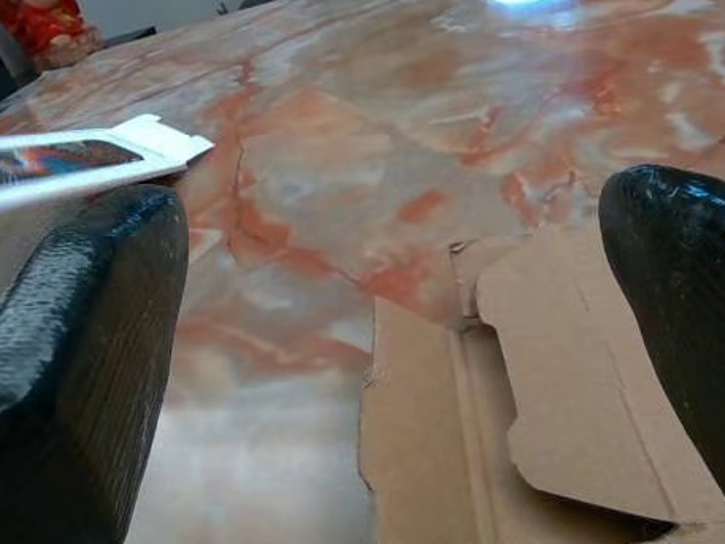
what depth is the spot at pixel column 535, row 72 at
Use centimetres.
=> 37.4 centimetres
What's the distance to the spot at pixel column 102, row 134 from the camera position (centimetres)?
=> 40.7 centimetres
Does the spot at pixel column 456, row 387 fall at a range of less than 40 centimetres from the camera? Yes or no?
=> Yes
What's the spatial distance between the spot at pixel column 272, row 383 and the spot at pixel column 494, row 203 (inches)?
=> 4.7 inches
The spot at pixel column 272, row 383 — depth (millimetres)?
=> 211 millimetres
